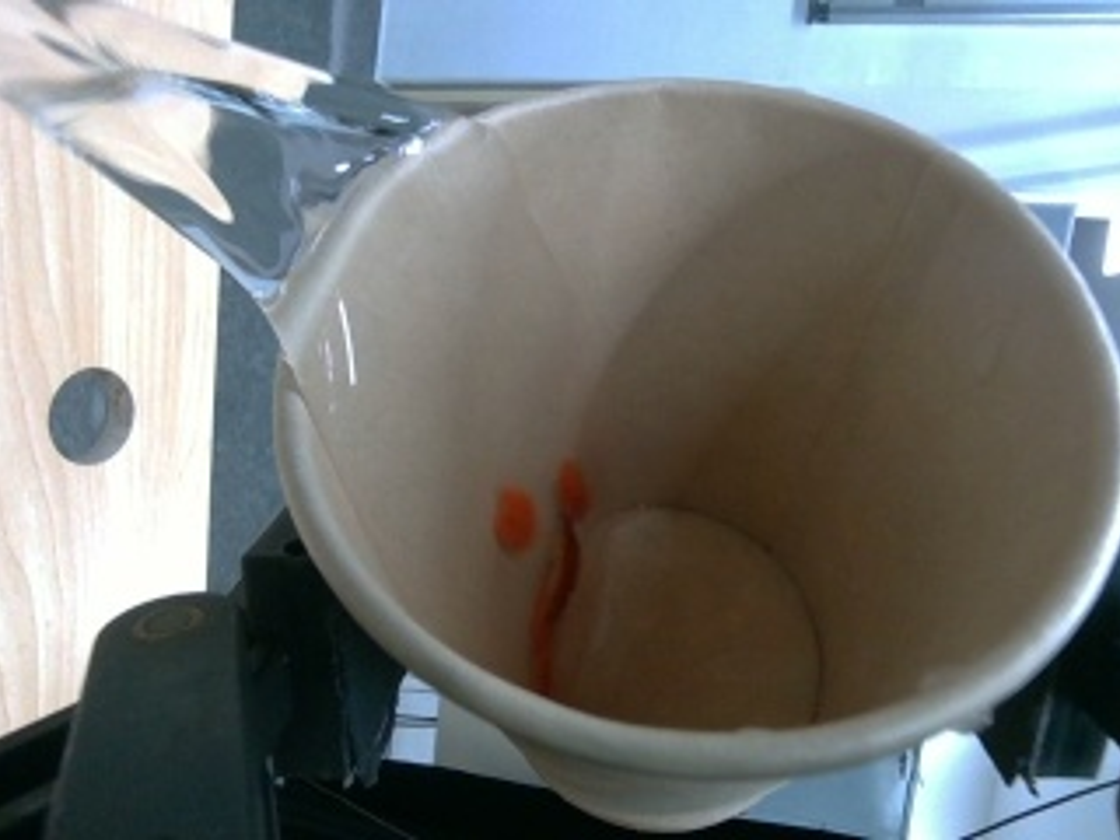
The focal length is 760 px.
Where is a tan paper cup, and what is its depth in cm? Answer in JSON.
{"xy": [680, 288], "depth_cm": 12.1}
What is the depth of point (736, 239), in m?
0.110
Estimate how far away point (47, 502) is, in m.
0.365
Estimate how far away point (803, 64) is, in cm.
136.6
